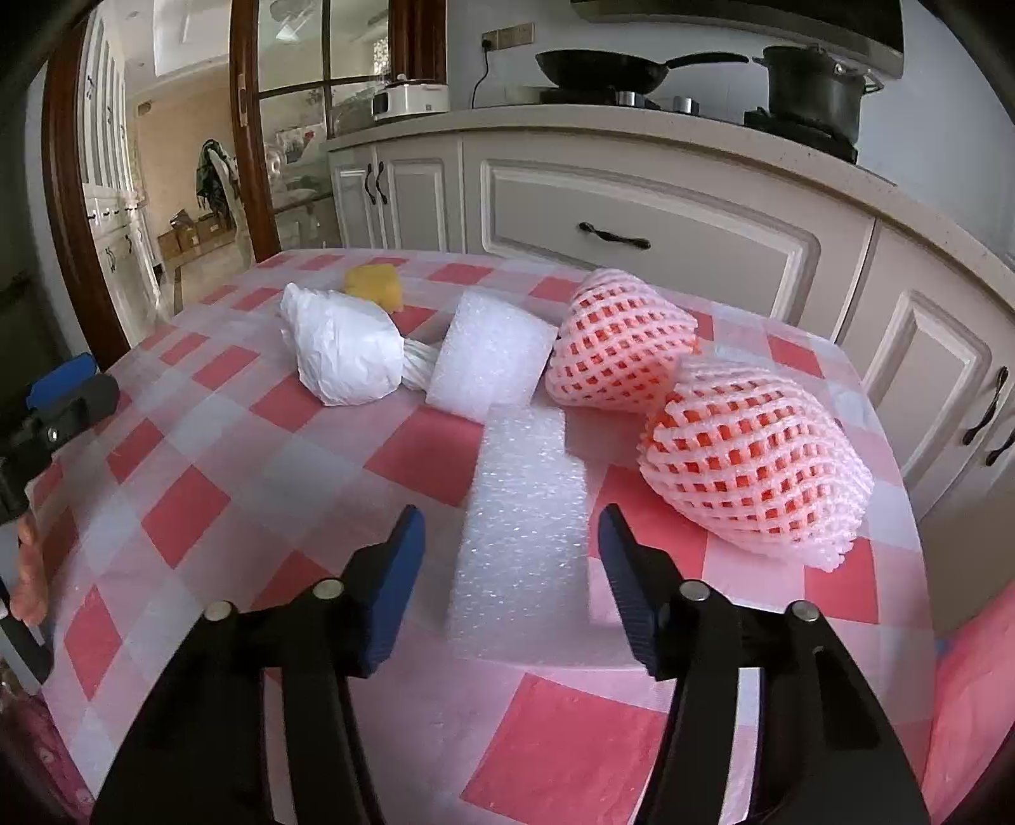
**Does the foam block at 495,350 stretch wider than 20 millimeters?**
yep

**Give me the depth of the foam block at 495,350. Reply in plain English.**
About 192 millimeters from the camera.

